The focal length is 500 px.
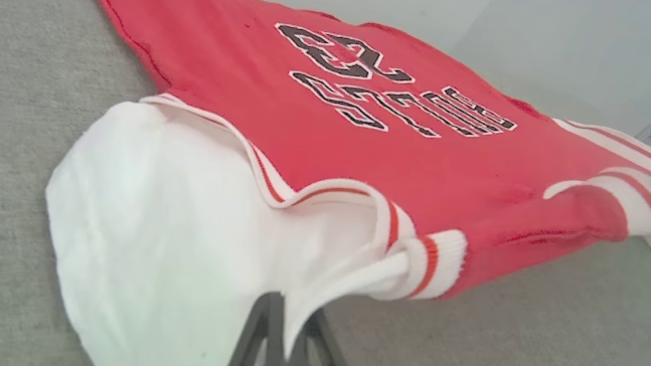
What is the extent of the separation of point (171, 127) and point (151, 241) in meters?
0.047

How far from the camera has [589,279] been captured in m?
0.335

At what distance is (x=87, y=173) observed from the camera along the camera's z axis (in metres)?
0.172

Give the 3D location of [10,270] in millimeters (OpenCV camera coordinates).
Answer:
(-105, 29, 156)

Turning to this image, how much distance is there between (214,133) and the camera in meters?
0.185

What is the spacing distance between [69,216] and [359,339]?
12.4cm

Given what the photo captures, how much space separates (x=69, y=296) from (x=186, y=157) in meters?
0.060

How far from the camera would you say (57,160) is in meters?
0.189

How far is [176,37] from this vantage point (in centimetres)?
26.7

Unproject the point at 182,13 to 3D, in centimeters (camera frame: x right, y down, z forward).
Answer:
(-8.2, -9.6, 28.5)

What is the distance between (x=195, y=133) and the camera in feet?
0.597

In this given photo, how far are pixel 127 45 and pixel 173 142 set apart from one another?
10.6 centimetres

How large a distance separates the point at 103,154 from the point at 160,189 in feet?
0.090

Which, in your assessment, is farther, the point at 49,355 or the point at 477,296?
the point at 477,296

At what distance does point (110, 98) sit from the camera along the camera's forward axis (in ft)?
0.735

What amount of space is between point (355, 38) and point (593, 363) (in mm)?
270

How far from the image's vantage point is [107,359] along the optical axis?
0.146 metres

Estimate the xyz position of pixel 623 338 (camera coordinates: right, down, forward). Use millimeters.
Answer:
(189, 99, 319)

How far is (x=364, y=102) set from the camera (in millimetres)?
301
